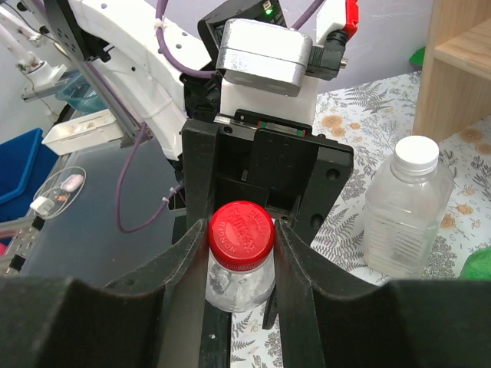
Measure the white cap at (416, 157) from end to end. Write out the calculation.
True span ≈ 4.1 cm
Opposite edges: (414, 175), (419, 136)
Apparent span = √((419 − 414)² + (175 − 136)²) = 39 px
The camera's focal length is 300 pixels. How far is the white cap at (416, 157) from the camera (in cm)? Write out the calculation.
Distance = focal length × true span ÷ apparent span = 300 × 4.1 ÷ 39 = 31.5 cm
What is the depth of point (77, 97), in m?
0.988
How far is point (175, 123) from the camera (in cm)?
49.4
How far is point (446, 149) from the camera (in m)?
0.557
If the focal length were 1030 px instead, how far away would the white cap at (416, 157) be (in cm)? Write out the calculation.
Distance = focal length × true span ÷ apparent span = 1030 × 4.1 ÷ 39 = 108.3 cm
